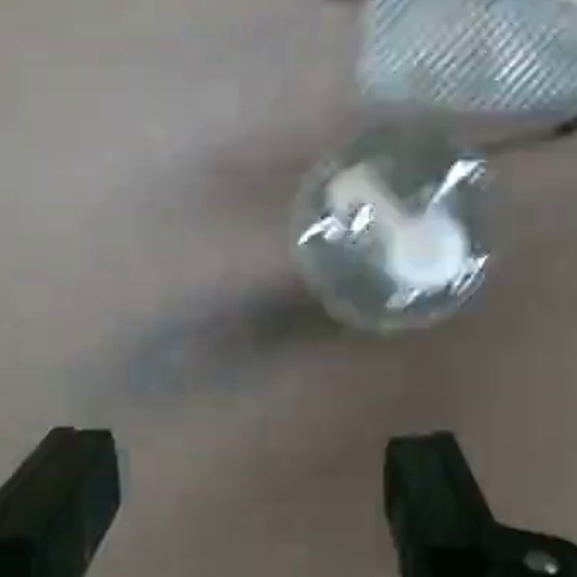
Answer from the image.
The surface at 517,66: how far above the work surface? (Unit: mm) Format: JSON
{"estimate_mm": 116}
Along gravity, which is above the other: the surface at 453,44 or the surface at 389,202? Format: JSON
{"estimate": "surface at 453,44"}
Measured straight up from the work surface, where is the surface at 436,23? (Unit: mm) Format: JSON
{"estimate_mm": 115}
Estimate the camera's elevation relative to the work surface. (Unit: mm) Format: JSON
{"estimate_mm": 285}
